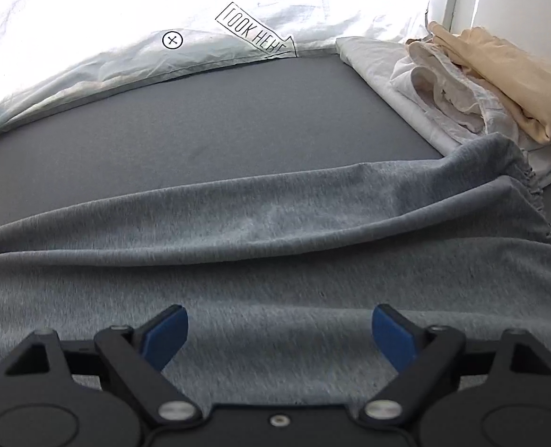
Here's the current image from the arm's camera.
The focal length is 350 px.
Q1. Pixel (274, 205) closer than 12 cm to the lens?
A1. nope

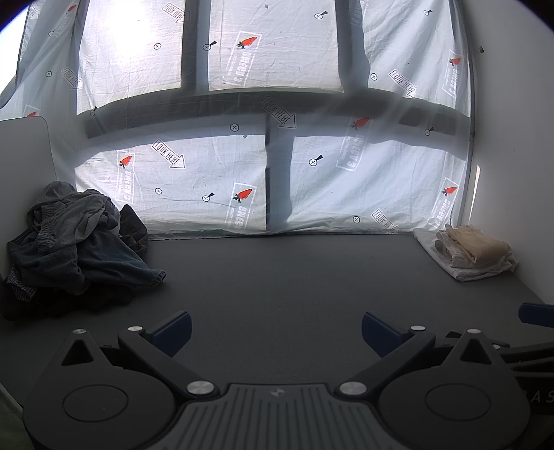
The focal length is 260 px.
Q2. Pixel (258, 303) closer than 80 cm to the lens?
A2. yep

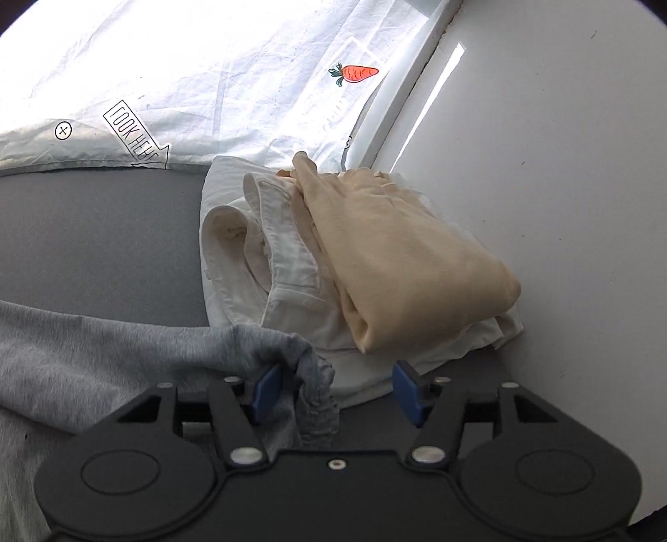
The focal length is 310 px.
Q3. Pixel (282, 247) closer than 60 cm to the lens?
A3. yep

